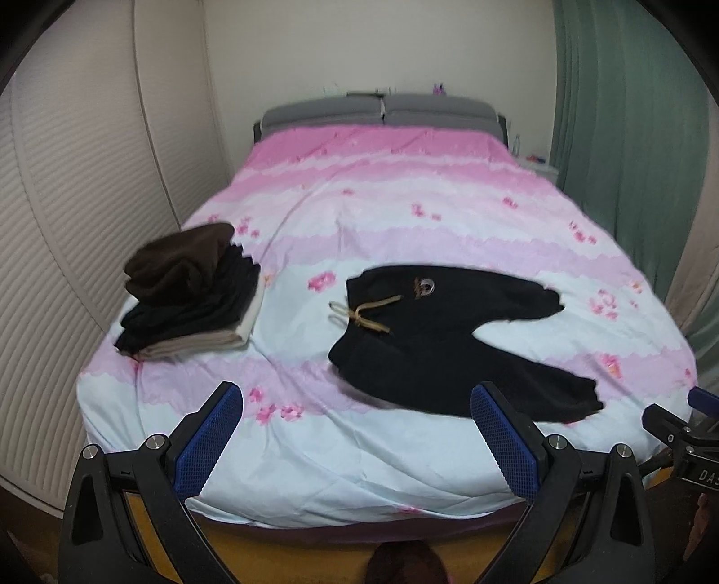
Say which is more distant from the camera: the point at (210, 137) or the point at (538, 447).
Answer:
The point at (210, 137) is farther.
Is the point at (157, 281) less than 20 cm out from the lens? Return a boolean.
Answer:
False
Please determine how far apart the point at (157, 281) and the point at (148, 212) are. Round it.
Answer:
My estimate is 125 cm.
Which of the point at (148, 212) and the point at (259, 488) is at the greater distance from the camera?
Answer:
The point at (148, 212) is further away.
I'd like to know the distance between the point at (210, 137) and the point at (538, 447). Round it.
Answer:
Just about 258 cm.
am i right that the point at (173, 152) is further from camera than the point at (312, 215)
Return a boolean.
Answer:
True
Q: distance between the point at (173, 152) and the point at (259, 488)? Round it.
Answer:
About 198 cm.
